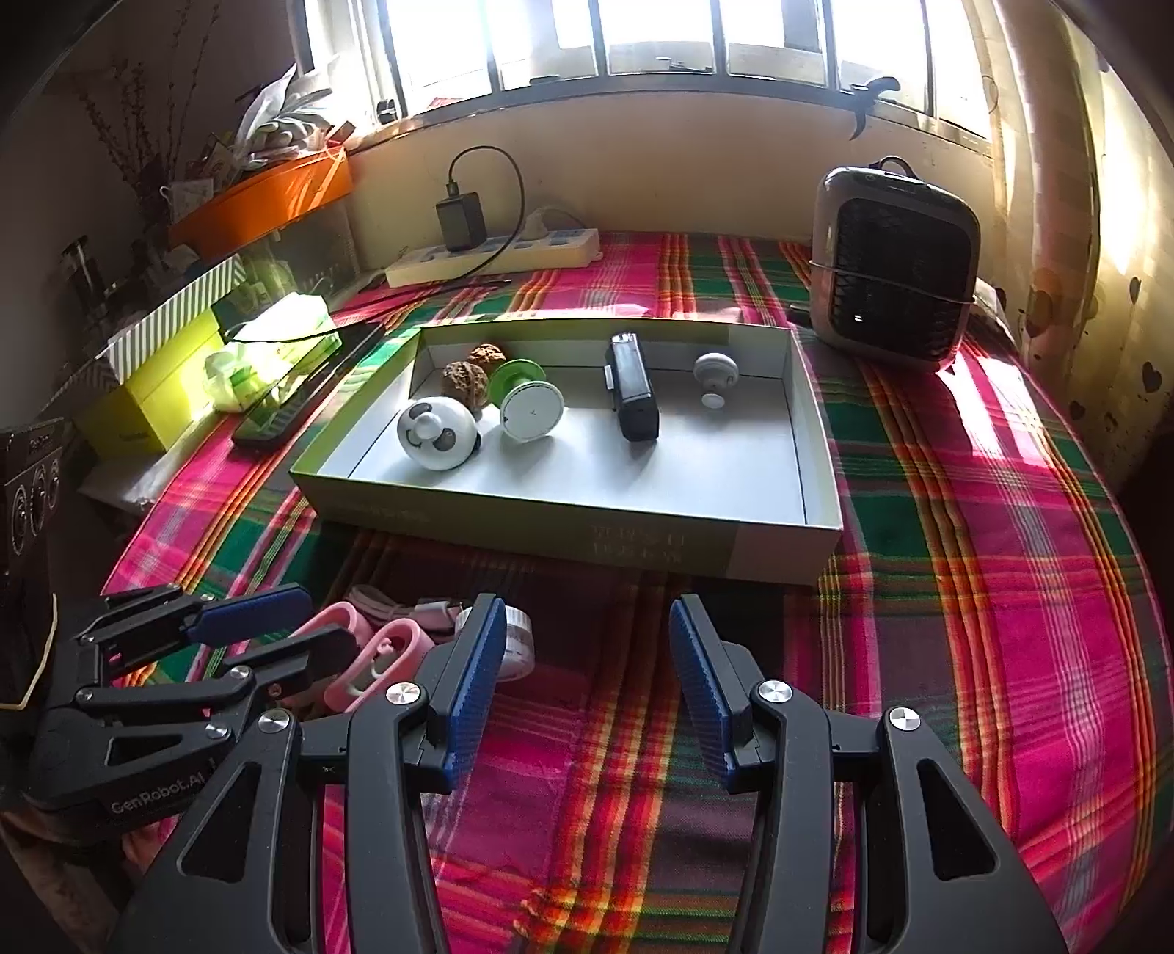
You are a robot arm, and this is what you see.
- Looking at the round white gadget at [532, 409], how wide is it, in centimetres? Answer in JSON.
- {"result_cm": 3.4}
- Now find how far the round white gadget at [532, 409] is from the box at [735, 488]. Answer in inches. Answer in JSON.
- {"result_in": 4.2}
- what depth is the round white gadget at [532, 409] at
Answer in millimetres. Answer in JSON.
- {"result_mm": 223}
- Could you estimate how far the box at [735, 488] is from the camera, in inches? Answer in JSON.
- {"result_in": 7.8}
